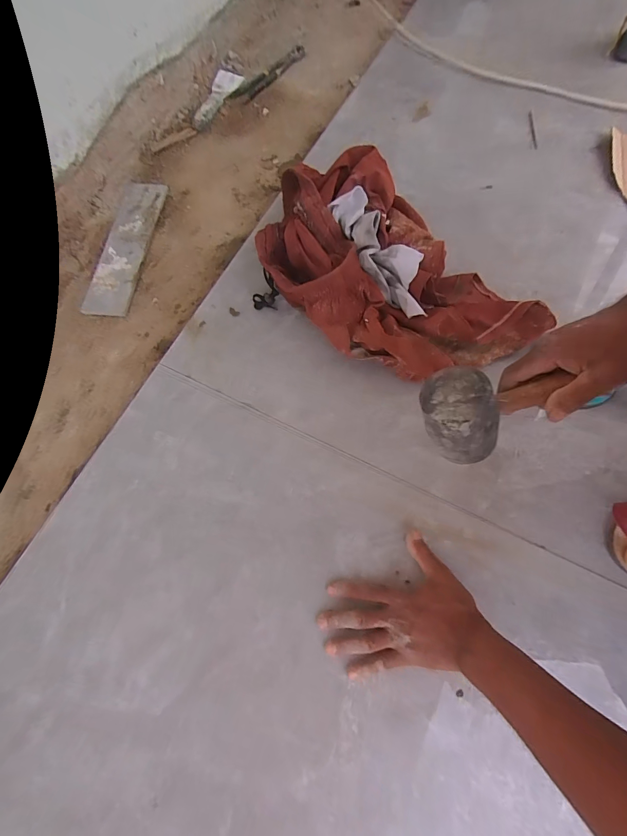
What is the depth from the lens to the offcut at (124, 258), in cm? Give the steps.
Edge pixels: (148, 183), (101, 316)
True size across the view ~ 26.5 cm
Apparent size = sqrt((148 - 101)**2 + (316 - 183)**2) = 141 px
Focal length ~ 380 px
Distance from the camera = focal length * true size / apparent size = 380 * 26.5 / 141 = 71.4 cm
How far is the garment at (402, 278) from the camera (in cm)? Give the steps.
Edge pixels: (287, 168), (497, 361)
True size across the view ~ 41.7 cm
Apparent size = sqrt((497 - 287)**2 + (361 - 168)**2) = 285 px
Distance from the camera = focal length * true size / apparent size = 380 * 41.7 / 285 = 55.6 cm
